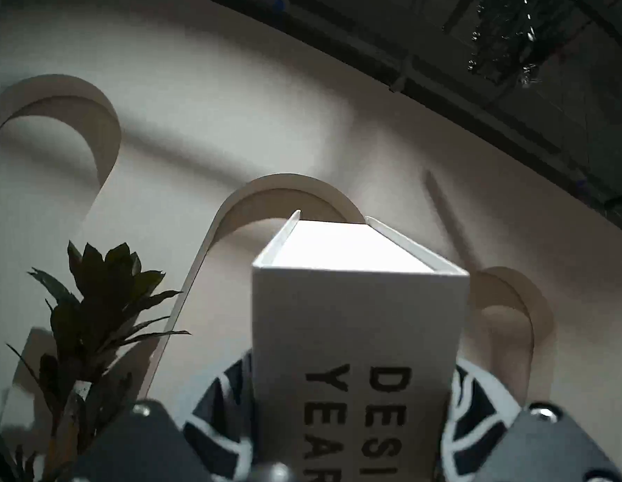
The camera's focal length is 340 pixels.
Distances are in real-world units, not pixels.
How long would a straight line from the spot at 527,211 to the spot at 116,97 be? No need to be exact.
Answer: roughly 241 centimetres
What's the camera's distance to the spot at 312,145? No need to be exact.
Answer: roughly 175 centimetres
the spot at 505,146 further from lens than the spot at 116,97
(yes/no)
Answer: yes
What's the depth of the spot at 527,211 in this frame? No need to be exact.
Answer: roughly 202 centimetres
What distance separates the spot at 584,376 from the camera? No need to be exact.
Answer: roughly 179 centimetres
